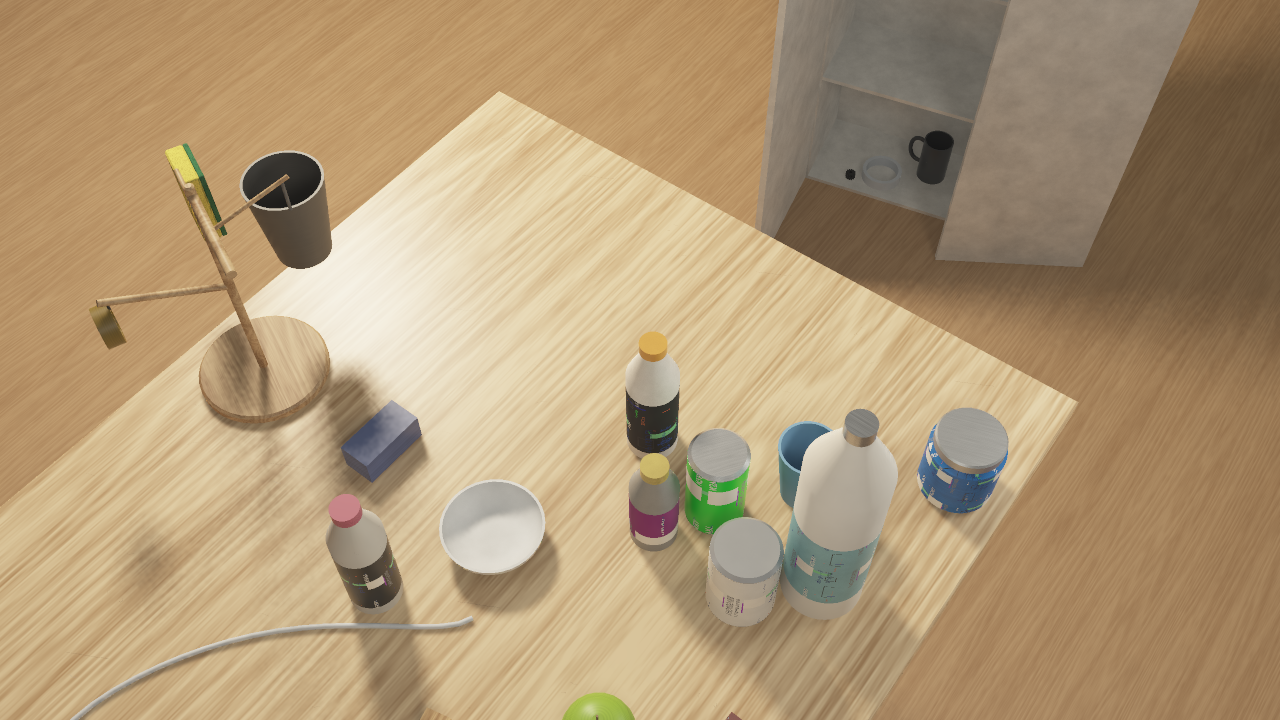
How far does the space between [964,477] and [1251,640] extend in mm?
1310

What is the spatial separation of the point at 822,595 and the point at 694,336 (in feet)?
1.300

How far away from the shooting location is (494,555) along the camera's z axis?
135.0cm

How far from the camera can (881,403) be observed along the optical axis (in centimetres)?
147.0

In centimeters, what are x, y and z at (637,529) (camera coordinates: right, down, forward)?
(-0.3, 18.1, 133.0)

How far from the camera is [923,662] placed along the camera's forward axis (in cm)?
226.9

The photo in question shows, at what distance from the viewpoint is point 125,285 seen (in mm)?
2798

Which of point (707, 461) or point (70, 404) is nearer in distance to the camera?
point (707, 461)

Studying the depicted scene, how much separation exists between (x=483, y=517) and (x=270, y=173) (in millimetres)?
453

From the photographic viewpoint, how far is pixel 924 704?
7.293 ft

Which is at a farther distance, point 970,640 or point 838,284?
point 970,640

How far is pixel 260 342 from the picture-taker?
1508 millimetres

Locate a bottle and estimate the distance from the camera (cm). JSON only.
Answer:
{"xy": [363, 556], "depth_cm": 121.4}

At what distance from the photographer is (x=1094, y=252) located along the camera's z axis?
285.0 cm

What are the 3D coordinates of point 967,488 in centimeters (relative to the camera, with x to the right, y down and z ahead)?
(35.1, 13.8, 133.3)

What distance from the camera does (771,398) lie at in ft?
4.839

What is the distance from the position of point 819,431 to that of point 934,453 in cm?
12.4

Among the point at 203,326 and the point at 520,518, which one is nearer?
the point at 520,518
